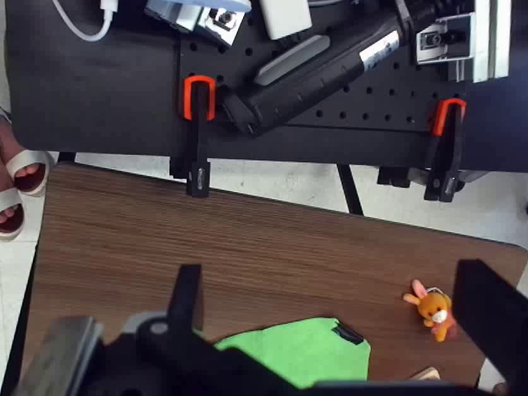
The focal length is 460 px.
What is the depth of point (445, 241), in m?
0.636
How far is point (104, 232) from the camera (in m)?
0.514
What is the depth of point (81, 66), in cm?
43.3
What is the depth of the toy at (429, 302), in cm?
62.9
